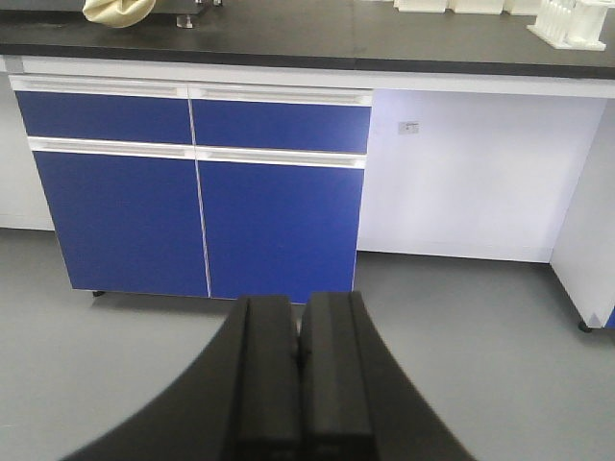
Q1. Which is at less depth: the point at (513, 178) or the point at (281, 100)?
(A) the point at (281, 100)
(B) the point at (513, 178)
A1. (A) the point at (281, 100)

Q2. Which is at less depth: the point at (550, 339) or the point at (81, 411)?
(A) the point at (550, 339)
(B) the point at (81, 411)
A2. (B) the point at (81, 411)

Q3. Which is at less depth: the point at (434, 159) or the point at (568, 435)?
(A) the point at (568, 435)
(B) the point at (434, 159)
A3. (A) the point at (568, 435)

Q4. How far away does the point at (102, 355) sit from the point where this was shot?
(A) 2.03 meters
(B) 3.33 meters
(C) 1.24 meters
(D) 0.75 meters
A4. (C) 1.24 meters

